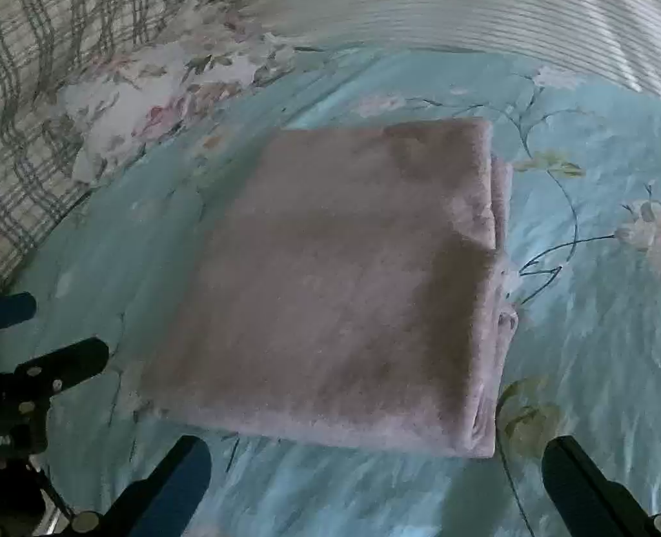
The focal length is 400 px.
> Can you tell how far point 488,355 is from the camera? (Unit: m)
~0.182 metres
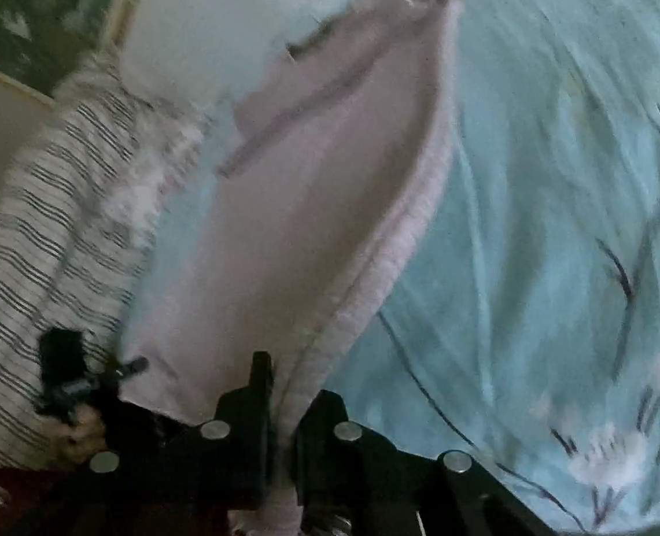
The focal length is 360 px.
> Can you tell how far point 4,93 is from the camera? (Unit: m)
~1.103 metres
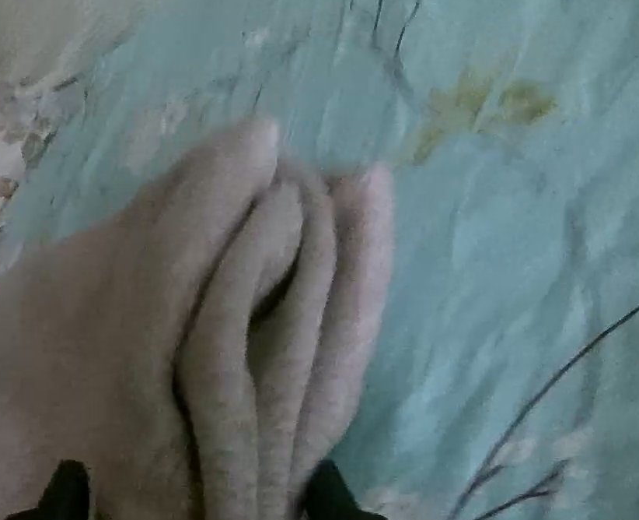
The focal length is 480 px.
> Can you tell how far point 452,465 is from the camera? (Unit: m)
~0.132 metres
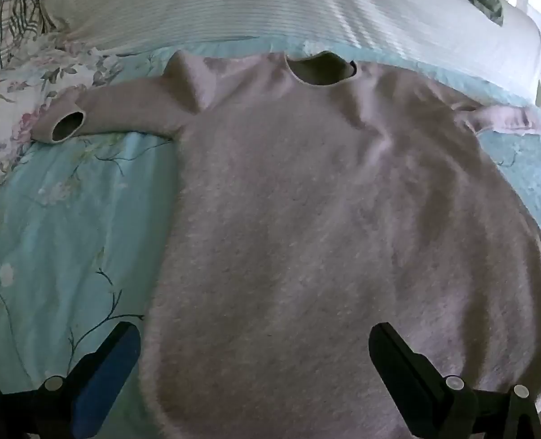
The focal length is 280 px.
> Can you tell how far point 226,282 is from the camera? (Unit: m)
~0.219 metres
